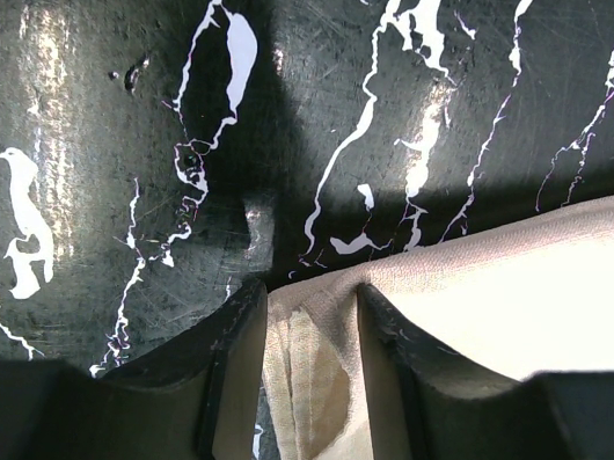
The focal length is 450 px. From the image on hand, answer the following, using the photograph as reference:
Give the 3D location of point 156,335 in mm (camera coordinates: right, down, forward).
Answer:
(-57, 40, 171)

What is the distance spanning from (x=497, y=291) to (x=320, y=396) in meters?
0.087

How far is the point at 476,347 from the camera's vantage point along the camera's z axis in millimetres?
205

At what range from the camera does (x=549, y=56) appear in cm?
15.3

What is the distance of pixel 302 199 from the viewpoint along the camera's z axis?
0.517 feet

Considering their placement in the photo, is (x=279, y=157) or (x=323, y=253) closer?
(x=279, y=157)

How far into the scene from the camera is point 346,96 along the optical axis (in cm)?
14.3

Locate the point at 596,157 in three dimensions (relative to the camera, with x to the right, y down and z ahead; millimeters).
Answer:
(118, -30, 180)

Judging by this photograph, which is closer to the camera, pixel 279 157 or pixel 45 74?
pixel 45 74

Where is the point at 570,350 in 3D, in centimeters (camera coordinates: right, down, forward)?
(13.4, 6.1, 22.3)

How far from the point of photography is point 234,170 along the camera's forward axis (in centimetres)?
14.7

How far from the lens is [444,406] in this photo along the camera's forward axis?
53mm

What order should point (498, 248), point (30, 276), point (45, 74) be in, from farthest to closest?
1. point (498, 248)
2. point (30, 276)
3. point (45, 74)

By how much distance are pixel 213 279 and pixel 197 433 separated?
10.3 cm

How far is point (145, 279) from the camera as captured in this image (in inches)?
6.24

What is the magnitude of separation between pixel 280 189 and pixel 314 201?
1.3 centimetres

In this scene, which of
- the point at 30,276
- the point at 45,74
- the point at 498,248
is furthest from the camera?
the point at 498,248

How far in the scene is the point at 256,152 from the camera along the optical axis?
145 millimetres

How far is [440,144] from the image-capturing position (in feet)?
0.524

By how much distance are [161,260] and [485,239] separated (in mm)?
122

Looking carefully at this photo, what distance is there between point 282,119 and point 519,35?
8.4 centimetres

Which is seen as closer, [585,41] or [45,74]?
[45,74]

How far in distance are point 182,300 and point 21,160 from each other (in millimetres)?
69
